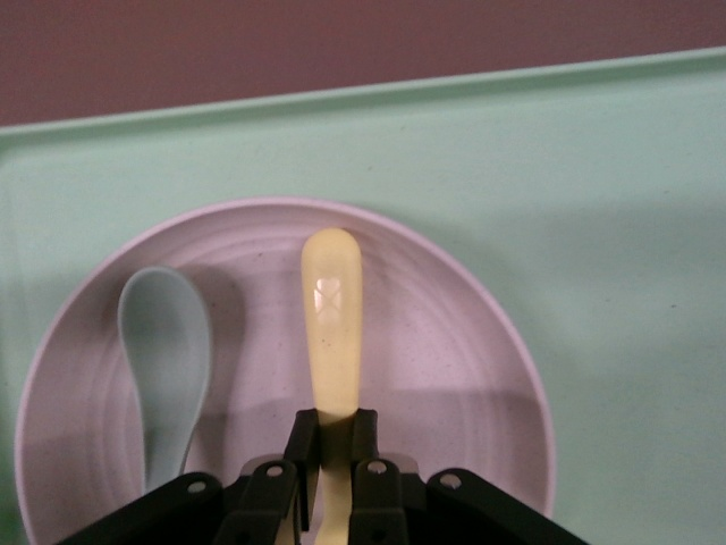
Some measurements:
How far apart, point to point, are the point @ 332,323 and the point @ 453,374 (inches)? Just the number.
2.4
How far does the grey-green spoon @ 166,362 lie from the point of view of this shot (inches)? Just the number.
6.7
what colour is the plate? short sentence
The plate is pale pink.
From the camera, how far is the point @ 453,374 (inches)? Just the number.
6.9
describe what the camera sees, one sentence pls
A black gripper holds a pale yellow utensil handle over a pink plate with a grey spoon on it, all on a light green tray.
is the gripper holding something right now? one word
Yes
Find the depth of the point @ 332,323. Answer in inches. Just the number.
5.7
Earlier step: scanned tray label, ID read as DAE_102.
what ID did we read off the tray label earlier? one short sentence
The tray label ID was DAE_102.
